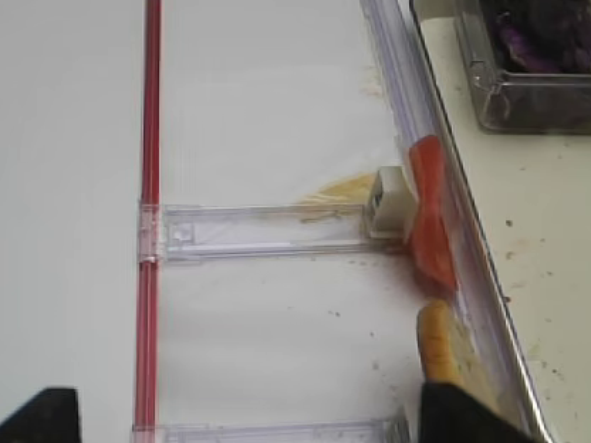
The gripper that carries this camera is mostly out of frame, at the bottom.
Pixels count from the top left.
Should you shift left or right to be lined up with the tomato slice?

right

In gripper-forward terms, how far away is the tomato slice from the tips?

approximately 23.6 cm

